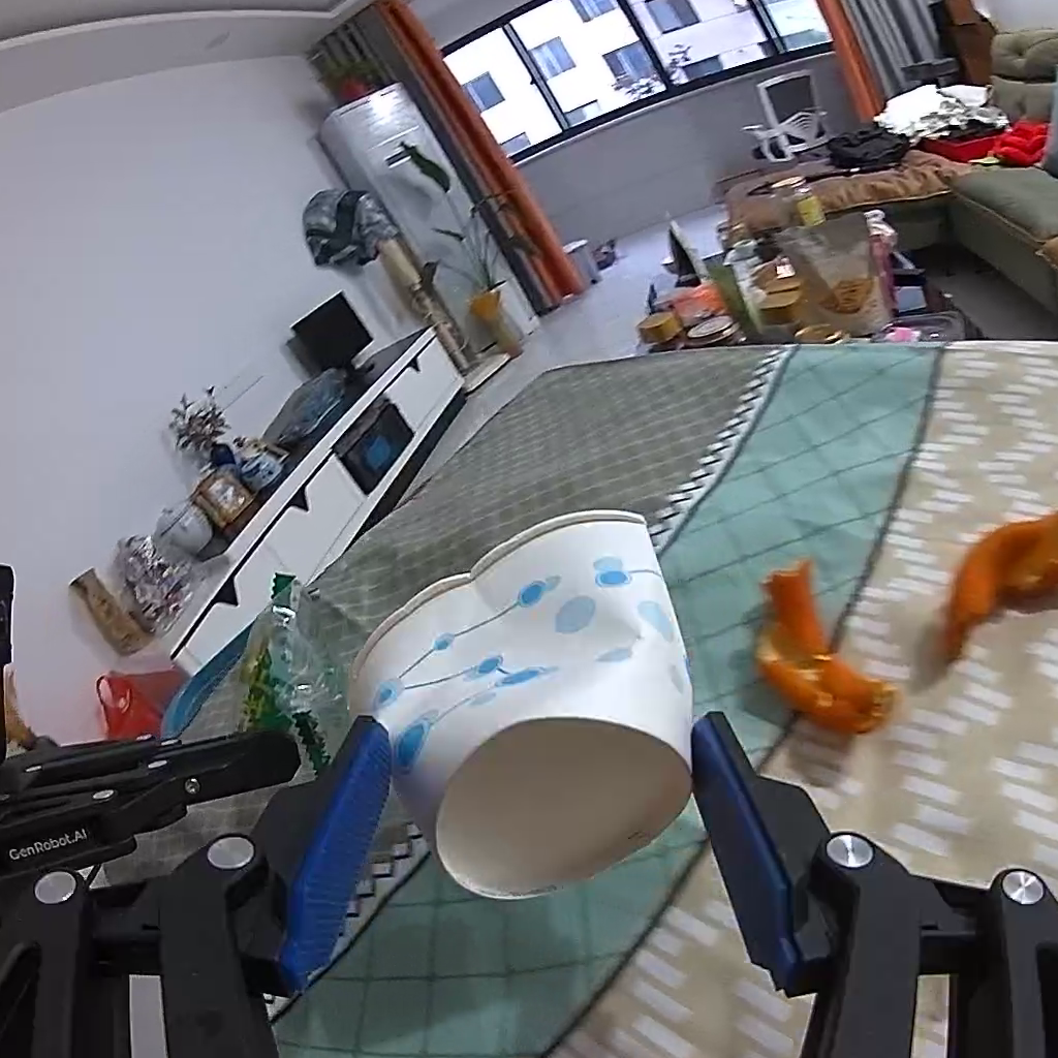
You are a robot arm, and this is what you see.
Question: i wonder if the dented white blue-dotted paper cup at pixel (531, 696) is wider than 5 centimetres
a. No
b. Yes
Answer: b

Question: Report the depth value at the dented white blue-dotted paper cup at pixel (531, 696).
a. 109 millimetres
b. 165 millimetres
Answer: a

